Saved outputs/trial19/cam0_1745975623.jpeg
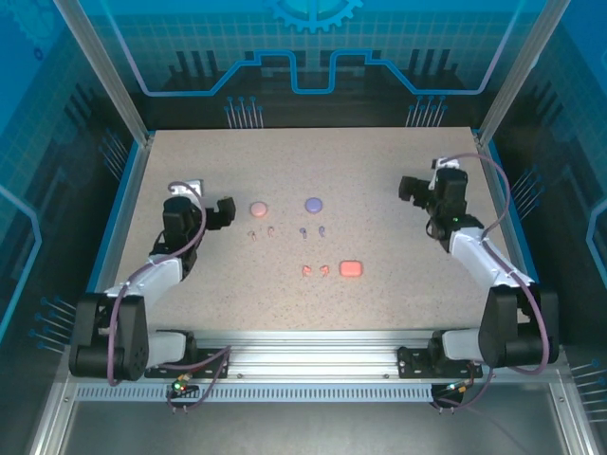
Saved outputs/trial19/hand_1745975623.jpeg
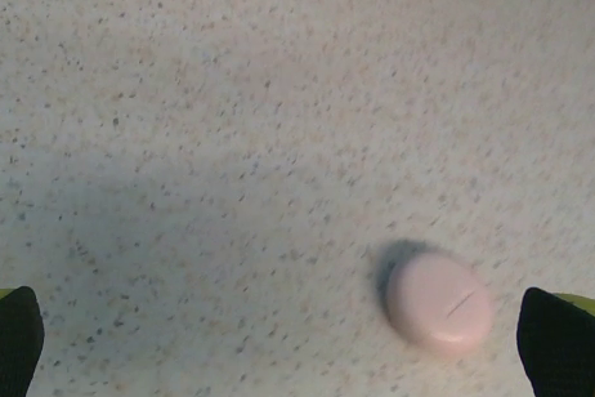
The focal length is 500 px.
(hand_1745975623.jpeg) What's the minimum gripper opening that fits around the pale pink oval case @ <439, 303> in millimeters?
49 millimeters.
